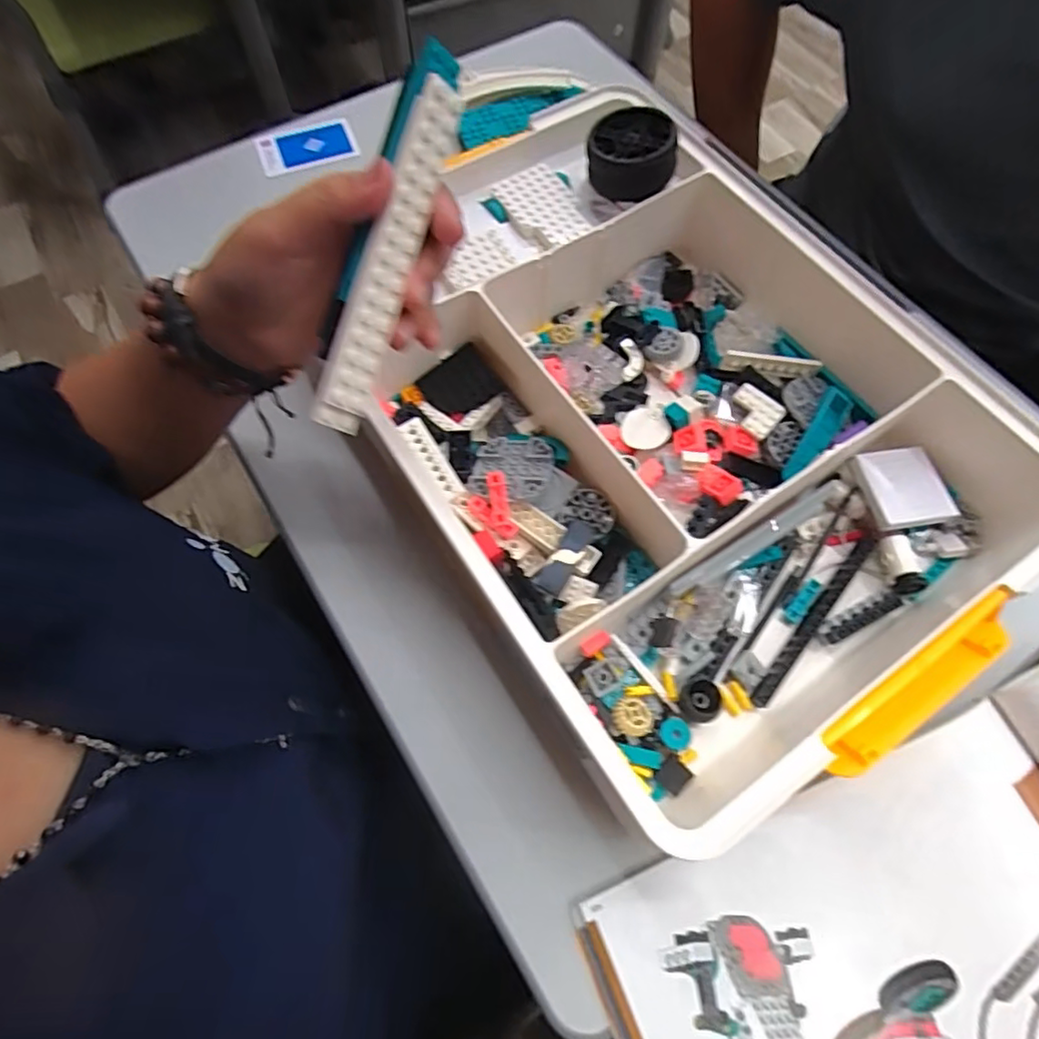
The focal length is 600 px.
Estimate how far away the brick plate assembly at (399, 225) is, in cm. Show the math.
Edges: (449, 52), (329, 428)
Real size ≈ 14.9 cm
Size in the image = √((449 - 329)² + (428 - 52)²) = 395 px
Depth = focal length · real size / size in the image = 600 · 14.9 / 395 = 22.6 cm
